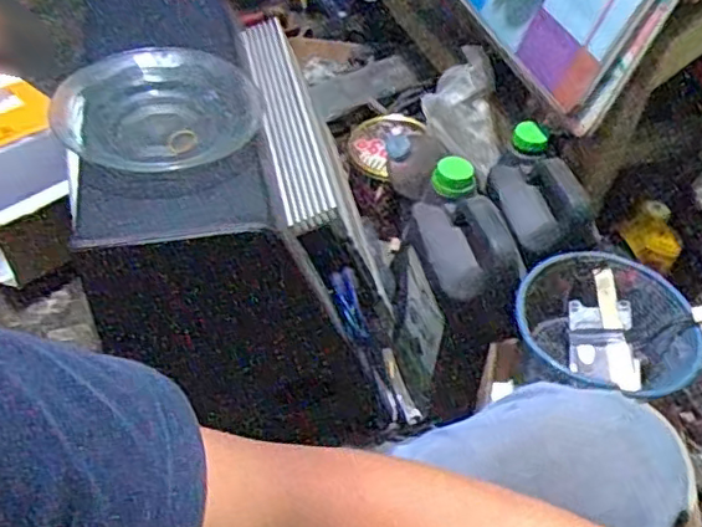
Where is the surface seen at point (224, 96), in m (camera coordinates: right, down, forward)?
(-0.149, -0.197, 0.846)

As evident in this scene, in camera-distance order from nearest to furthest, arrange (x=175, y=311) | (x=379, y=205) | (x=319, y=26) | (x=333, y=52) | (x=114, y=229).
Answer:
(x=114, y=229) < (x=175, y=311) < (x=379, y=205) < (x=333, y=52) < (x=319, y=26)

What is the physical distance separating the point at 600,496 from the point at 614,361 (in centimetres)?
41.7

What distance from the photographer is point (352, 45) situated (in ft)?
5.159

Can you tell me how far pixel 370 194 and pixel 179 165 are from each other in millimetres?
499

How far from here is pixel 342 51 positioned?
1.552m

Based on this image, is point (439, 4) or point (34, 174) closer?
point (34, 174)

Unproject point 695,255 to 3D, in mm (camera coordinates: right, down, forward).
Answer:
(489, -11, 1019)

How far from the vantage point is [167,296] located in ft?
2.525

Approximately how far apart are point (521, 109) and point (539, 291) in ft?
1.151

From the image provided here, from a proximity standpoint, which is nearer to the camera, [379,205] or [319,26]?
[379,205]

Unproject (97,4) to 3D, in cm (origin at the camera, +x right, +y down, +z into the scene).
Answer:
(-53.2, -54.4, 150.7)

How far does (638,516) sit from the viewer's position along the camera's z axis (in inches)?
16.15

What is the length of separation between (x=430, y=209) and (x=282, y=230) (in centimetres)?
25.1

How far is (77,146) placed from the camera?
748 mm

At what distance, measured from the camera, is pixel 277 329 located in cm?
82.9

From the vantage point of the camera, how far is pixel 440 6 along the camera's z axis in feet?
4.371

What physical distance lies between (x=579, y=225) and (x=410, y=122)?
40.3cm

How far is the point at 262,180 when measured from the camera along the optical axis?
745 mm

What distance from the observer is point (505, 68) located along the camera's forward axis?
107.6 cm

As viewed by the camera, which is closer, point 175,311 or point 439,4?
point 175,311

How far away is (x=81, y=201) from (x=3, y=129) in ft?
1.517

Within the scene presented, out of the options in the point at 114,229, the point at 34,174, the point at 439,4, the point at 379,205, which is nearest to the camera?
the point at 114,229
